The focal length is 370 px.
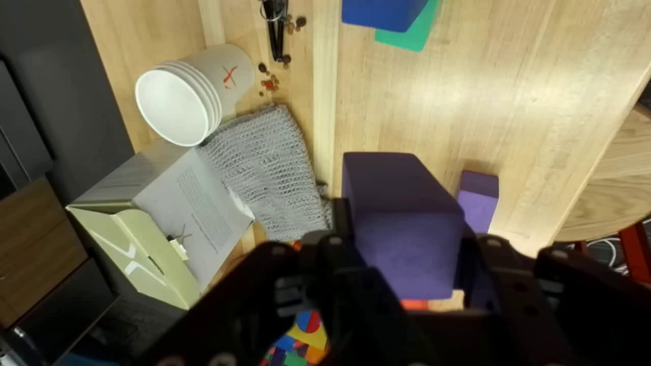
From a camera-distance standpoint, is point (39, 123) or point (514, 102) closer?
point (514, 102)

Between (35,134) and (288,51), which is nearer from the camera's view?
(288,51)

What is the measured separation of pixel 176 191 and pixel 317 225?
0.580ft

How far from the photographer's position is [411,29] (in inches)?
10.41

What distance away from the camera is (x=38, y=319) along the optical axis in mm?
2504

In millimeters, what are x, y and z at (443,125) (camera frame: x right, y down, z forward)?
(121, -59, 382)

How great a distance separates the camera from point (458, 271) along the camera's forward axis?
0.452ft

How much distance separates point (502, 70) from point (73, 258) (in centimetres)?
307.1

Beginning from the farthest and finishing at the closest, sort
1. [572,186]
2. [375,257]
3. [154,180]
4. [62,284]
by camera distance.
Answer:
1. [62,284]
2. [154,180]
3. [572,186]
4. [375,257]

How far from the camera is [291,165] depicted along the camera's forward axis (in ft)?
1.499

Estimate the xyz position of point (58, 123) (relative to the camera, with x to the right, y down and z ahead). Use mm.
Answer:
(-1455, -325, 2030)

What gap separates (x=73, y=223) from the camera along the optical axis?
254.6 centimetres

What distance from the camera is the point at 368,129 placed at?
0.416 meters

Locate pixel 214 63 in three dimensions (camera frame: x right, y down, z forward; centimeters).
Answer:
(-11.0, -11.8, 36.8)

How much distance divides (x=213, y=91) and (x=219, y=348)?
1.002 feet

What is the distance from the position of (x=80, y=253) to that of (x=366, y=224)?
314.5cm

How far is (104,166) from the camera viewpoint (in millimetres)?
2111

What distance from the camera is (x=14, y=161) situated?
2.006 meters

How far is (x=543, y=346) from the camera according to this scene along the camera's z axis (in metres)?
0.074

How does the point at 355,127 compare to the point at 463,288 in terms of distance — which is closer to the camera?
the point at 463,288

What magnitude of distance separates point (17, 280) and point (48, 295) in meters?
0.299

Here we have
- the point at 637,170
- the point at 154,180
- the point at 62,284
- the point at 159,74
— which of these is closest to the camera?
the point at 159,74

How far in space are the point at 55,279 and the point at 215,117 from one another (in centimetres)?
288.2
